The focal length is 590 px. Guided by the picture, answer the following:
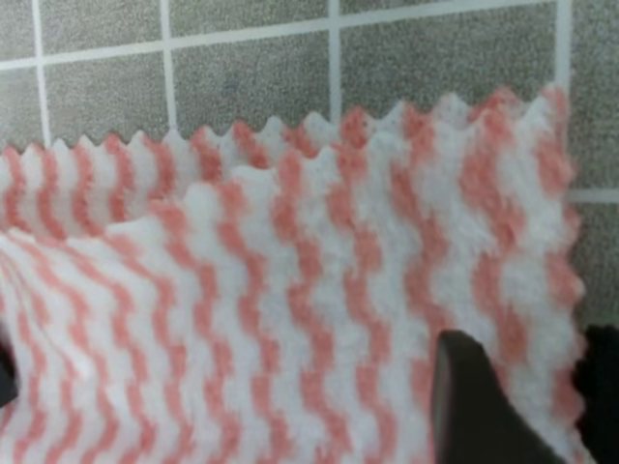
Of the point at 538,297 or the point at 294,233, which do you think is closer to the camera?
the point at 538,297

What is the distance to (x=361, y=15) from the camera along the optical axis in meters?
0.136

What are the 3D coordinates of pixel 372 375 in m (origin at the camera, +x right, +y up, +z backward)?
(0.018, -0.030, -0.142)

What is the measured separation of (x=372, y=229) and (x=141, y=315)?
75 millimetres

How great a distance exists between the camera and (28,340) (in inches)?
7.54

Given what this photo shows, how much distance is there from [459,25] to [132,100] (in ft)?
0.297

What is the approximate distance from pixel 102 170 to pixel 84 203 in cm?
1.3

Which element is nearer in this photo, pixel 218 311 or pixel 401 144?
pixel 401 144

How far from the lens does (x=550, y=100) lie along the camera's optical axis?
4.73 inches

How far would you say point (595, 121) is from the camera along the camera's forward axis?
120 mm

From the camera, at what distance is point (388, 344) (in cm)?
14.1

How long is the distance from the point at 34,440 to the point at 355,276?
0.125 m

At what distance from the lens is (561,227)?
0.123 meters

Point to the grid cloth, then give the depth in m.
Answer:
(252,87), 0.150 m

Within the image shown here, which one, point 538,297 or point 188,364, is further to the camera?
point 188,364

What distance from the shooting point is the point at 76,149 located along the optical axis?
0.177 m

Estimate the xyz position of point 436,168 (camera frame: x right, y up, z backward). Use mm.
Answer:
(30, 18, -131)

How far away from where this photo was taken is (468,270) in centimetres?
13.2
